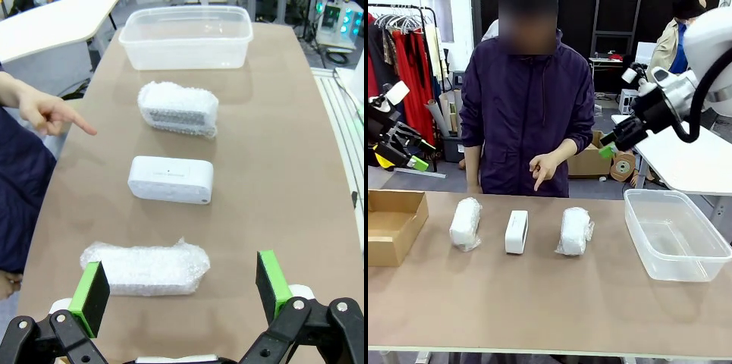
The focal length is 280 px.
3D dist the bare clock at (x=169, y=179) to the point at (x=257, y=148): 21 centimeters.
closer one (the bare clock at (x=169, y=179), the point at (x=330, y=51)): The bare clock at (x=169, y=179).
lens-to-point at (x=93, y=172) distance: 53 centimeters.
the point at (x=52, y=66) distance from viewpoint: 237 centimeters.
